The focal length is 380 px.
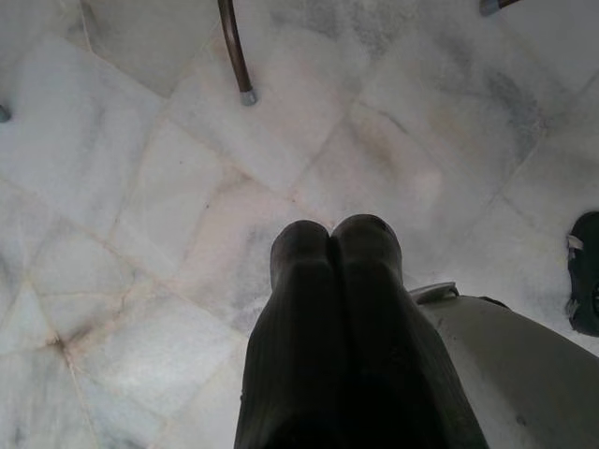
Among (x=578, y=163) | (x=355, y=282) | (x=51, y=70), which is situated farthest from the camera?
(x=51, y=70)

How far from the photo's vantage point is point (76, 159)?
0.683 m

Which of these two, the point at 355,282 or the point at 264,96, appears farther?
the point at 264,96

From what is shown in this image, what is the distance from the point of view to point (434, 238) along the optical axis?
24.27 inches

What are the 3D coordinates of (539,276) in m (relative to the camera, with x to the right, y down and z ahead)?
(0.375, 0.084, 0.605)

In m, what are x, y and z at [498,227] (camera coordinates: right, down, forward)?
(0.309, 0.007, 0.605)

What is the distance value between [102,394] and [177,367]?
0.162 m

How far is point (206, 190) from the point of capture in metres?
0.654

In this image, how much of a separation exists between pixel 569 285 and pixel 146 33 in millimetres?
817

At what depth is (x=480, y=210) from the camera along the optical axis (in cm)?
60.5

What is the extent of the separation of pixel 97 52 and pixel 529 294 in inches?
32.97

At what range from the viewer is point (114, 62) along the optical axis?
2.197 feet

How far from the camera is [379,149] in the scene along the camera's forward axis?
2.031ft

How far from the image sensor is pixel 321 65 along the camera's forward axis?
24.69 inches

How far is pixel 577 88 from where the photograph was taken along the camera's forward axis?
1.919 ft

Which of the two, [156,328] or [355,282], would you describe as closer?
[355,282]

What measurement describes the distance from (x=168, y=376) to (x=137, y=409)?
0.094 m

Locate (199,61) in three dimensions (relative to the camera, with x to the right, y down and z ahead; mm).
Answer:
(-175, -275, 649)

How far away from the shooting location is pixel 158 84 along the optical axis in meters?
0.659

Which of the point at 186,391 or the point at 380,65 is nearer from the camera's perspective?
the point at 380,65

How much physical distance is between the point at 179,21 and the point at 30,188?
1.329ft

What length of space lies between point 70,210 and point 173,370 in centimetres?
34.5

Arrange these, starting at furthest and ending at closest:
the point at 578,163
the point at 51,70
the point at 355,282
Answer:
1. the point at 51,70
2. the point at 578,163
3. the point at 355,282
